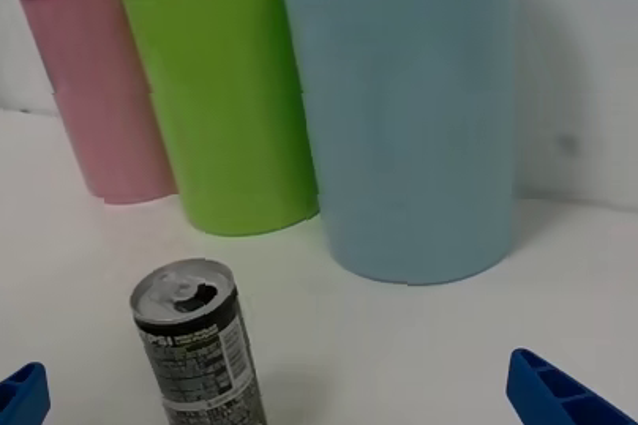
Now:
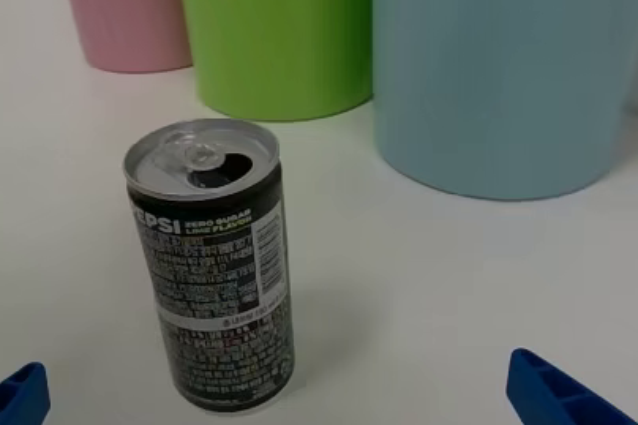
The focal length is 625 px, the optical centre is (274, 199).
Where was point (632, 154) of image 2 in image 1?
[530, 233]
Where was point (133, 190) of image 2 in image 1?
[138, 320]
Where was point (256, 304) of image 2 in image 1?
[230, 387]
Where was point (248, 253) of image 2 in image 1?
[219, 353]
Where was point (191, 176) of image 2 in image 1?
[176, 304]
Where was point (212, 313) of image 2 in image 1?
[199, 398]
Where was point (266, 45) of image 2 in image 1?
[232, 176]
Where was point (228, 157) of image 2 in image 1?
[199, 287]
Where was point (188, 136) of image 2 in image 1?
[171, 275]
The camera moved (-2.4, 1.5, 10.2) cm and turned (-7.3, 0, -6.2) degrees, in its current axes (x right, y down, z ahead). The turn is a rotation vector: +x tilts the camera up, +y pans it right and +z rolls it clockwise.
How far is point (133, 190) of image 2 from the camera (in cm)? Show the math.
Match in image 1: (138, 320)
Lens distortion: small
With the camera's turn undone = (138, 320) rotated by (7.3, 0, 6.2) degrees = (132, 224)
Disparity in y = 224 − 190 = 34 px
Pixels from centre = 224 − 199 = 25 px
Depth = (focal length × move down − pixels from centre × move ahead) / disparity = (625 × 1.5 − 25 × 10.2) / 34 = (937.5 − 255) / 34 = 682.5 / 34 = 20.1 cm
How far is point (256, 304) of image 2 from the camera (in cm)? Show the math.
Match in image 1: (230, 387)
Lens distortion: small
With the camera's turn undone = (230, 387) rotated by (7.3, 0, 6.2) degrees = (216, 297)
Disparity in x = 216 − 256 = -40 px
Pixels from centre = 216 − 274 = -58 px
Depth = (focal length × move right − pixels from centre × move ahead) / disparity = (625 × (-2.4) − (-58) × 10.2) / (-40) = (-1500 − (-591.6)) / (-40) = -908.4 / (-40) = 22.7 cm
